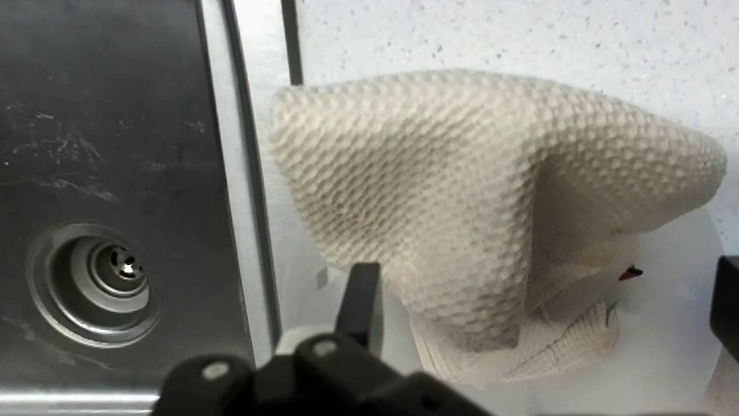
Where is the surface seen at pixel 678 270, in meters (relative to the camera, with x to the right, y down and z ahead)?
(0.178, 0.036, 0.340)

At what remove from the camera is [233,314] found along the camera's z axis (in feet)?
1.580

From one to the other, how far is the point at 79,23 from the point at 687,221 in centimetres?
40.2

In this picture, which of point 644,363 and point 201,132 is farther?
point 201,132

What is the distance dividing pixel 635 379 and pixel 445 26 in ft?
0.766

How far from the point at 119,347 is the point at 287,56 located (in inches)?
11.85

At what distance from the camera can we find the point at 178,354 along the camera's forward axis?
50.6 centimetres

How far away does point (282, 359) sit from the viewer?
0.403ft

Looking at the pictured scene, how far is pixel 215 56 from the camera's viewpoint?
14.36 inches

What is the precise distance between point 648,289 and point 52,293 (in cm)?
44.6

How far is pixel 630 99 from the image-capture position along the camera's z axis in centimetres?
32.0

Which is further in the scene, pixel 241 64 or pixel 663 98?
pixel 241 64

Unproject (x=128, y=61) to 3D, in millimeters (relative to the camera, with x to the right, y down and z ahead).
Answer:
(-158, -97, 431)

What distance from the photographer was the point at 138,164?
0.458 metres

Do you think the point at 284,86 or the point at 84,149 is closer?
the point at 284,86

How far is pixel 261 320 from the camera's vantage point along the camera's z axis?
16.55 inches

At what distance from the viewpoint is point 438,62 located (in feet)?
1.085

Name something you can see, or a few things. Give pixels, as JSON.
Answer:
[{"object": "towel", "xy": [461, 188]}]
